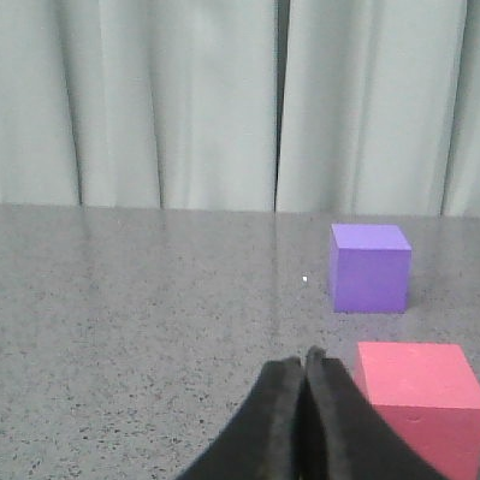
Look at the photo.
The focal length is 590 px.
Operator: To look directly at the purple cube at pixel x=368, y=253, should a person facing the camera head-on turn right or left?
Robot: left
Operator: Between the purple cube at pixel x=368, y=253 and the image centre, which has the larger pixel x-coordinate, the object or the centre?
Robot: the object
